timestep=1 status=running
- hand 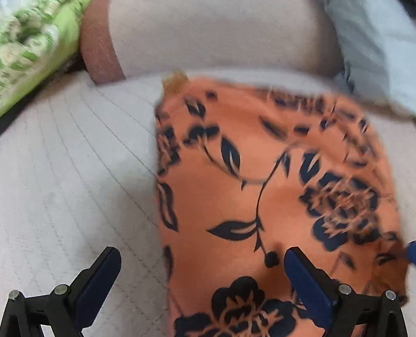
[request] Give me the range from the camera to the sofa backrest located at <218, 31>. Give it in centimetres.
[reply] 26.6cm
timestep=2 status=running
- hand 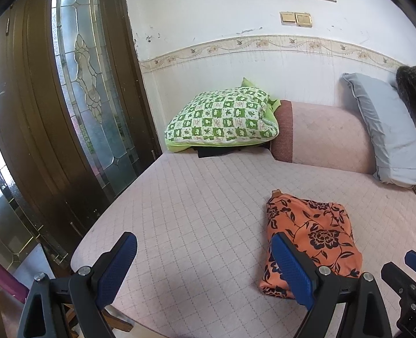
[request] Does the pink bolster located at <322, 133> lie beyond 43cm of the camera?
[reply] yep
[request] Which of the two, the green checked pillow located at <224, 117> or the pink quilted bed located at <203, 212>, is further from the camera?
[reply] the green checked pillow
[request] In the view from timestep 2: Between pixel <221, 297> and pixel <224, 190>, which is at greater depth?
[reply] pixel <224, 190>
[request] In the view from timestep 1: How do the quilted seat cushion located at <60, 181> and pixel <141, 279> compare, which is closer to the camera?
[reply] pixel <141, 279>
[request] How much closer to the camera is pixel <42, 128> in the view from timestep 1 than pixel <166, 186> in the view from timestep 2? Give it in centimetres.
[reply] 41.1cm
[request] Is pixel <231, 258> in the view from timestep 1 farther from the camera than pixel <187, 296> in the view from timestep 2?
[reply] nope
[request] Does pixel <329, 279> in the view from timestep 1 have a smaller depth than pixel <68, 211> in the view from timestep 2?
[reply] yep
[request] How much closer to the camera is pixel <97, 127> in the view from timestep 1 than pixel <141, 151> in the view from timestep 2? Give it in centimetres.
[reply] 96.7cm
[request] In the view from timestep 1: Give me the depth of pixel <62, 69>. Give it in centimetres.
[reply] 29.4cm
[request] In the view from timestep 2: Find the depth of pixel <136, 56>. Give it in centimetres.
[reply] 98.8cm
